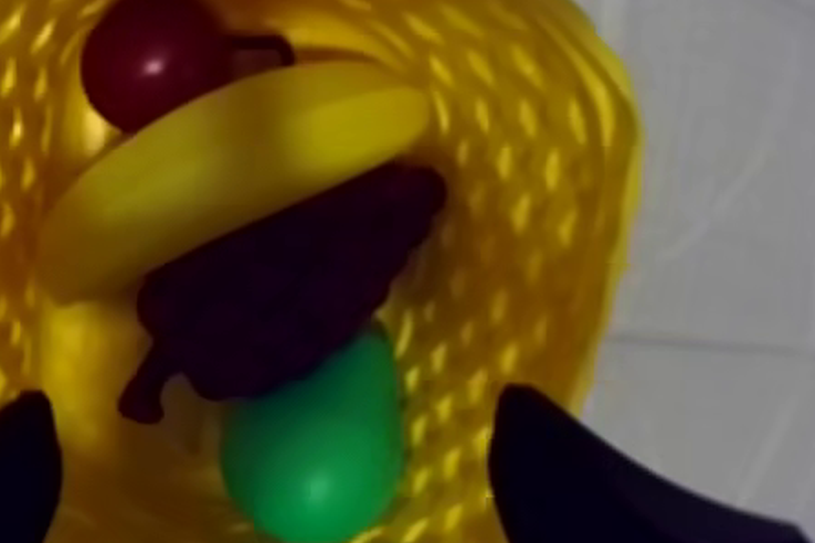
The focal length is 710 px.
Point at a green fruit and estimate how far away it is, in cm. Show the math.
Position in the image: (311, 456)
Edges: (238, 502), (400, 411)
Size in the image = √((400 − 238)² + (502 − 411)²) = 186 px
Physical size ≈ 6.3 cm
Distance from the camera = focal length × physical size / size in the image = 710 × 6.3 / 186 = 24.0 cm
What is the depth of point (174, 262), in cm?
21.3
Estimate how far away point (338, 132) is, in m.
0.189
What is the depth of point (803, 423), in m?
0.321
